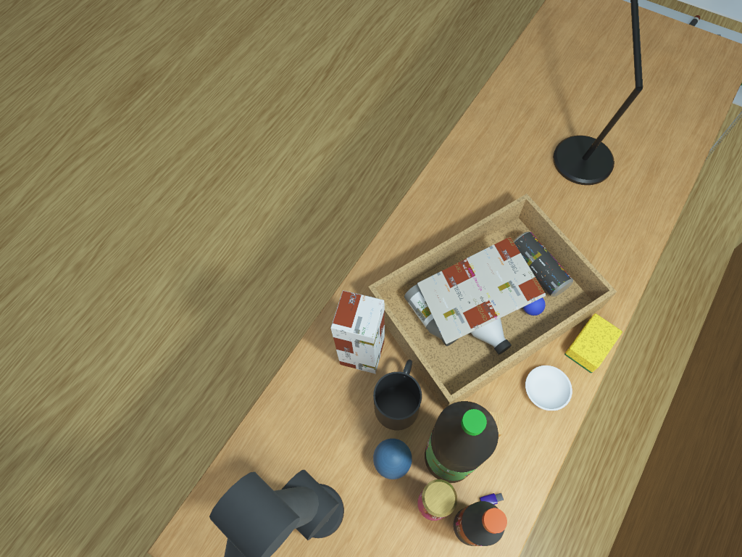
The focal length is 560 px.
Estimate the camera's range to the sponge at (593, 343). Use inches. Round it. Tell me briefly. The camera is separated from the sponge at (593, 343) by 40 inches.
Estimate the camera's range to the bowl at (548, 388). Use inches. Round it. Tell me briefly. The camera is separated from the bowl at (548, 388) by 40 inches.
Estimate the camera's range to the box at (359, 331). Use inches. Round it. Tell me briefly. The camera is separated from the box at (359, 331) by 34 inches.
